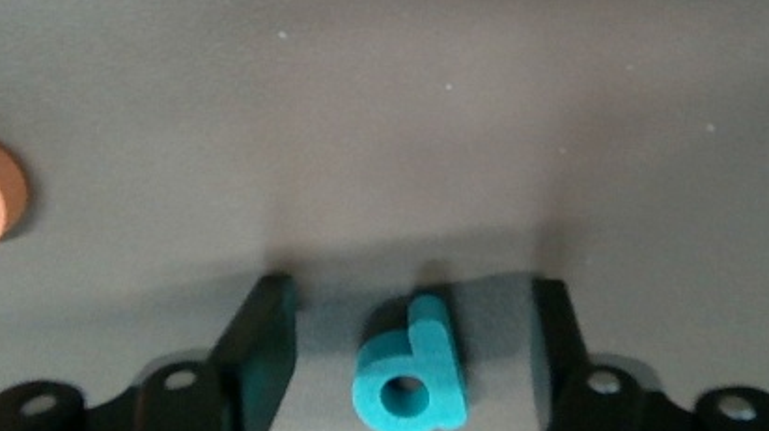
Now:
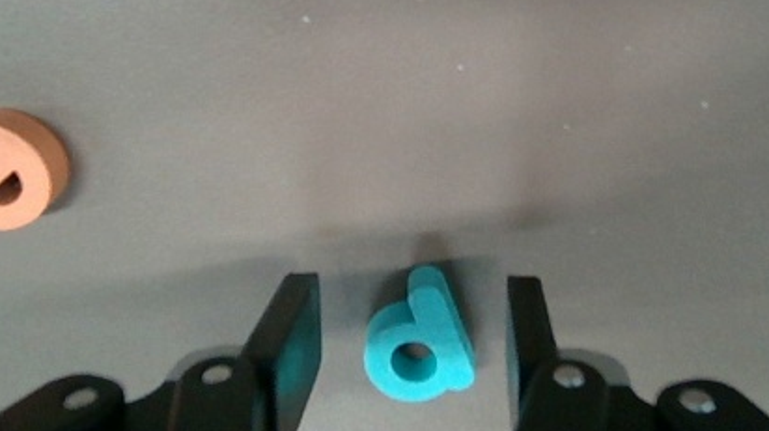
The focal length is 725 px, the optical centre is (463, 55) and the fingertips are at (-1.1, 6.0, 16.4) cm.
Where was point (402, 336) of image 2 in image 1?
[393, 368]
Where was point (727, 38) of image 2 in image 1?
[735, 56]
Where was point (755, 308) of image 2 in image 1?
[762, 341]
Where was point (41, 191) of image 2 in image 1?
out of view
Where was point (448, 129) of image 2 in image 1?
[435, 153]
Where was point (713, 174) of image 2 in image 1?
[719, 201]
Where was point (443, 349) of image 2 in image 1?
[436, 383]
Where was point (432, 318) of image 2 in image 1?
[418, 353]
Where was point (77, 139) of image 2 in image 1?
[35, 161]
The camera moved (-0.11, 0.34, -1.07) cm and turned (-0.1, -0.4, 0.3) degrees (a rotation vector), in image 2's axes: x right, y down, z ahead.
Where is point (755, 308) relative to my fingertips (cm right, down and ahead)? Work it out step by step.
In image 1: (762, 341)
Lens distortion: small
Without the rotation = (762, 341) rotated by (0.1, 0.4, -0.3) degrees = (769, 339)
Parallax in y = 339 - 308 = 31 px
Pixels from centre = 339 - 55 = 284 px
Depth = (focal length * move down - pixels from centre * move ahead) / parallax = (725 * 0.34 - 284 * (-1.07)) / 31 = (246.5 - (-303.88)) / 31 = 550.38 / 31 = 17.8 cm
Right of the camera = (x - centre x) * depth / focal length = (755 - 463) * 17.8 / 725 = 7.2 cm
Down from the camera = (y - centre y) * depth / focal length = (308 - 55) * 17.8 / 725 = 6.2 cm
From the fingertips = (right, down, depth) - fingertips = (7.2, 6.2, 17.8) - (-1.1, 6.0, 16.4) = (8.3, 0.2, 1.4) cm
Between the fingers? no
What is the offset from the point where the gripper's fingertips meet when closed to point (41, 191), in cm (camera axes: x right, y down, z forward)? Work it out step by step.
In image 1: out of view, so can't triangulate
Estimated depth: about 15.2 cm
Right of the camera = (x - centre x) * depth / focal length = (41 - 463) * 15.2 / 725 = -8.8 cm
Down from the camera = (y - centre y) * depth / focal length = (191 - 55) * 15.2 / 725 = 2.9 cm
From the fingertips = (right, down, depth) - fingertips = (-8.8, 2.9, 15.2) - (-1.1, 6.0, 16.4) = (-7.7, -3.1, -1.2) cm
Between the fingers? no
